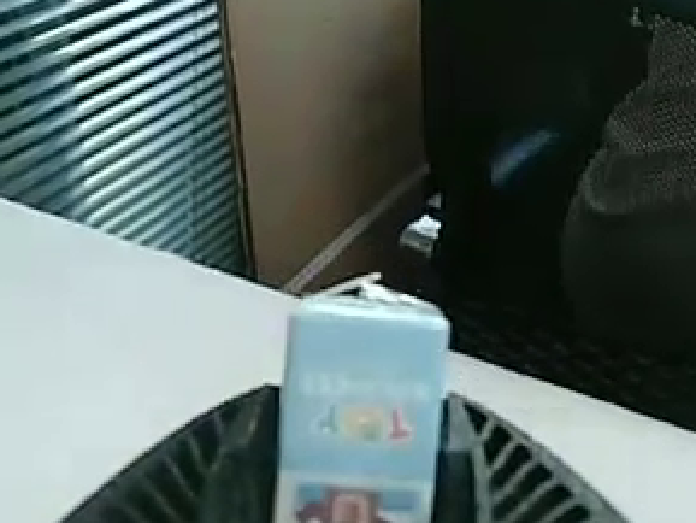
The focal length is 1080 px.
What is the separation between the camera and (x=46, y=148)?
1058mm

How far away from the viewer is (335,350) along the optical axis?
126 millimetres

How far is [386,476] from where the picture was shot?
0.13m

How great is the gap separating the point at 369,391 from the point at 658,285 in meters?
0.62

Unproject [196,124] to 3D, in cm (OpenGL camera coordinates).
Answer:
(-17.0, 15.4, -122.6)

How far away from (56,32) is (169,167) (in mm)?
221

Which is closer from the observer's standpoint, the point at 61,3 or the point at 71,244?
the point at 71,244

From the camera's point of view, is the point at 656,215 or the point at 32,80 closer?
the point at 656,215

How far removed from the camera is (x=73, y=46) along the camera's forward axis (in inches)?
41.50

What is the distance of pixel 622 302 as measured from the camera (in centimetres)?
73.8

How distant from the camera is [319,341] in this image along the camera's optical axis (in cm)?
12.6

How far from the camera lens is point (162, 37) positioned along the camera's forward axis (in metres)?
1.15

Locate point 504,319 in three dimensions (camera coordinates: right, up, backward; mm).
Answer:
(113, -42, -778)

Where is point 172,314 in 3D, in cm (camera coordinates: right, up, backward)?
(-8.5, -2.6, -53.3)

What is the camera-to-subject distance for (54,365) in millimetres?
496

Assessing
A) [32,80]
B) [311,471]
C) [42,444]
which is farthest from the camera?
[32,80]

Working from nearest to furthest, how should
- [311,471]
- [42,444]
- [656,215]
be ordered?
[311,471]
[42,444]
[656,215]

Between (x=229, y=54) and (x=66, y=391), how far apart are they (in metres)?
0.73

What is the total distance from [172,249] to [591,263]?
2.031ft

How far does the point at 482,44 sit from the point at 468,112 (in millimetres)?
69

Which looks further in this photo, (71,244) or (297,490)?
(71,244)

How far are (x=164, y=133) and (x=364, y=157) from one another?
0.32m

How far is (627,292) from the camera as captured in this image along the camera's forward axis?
736mm
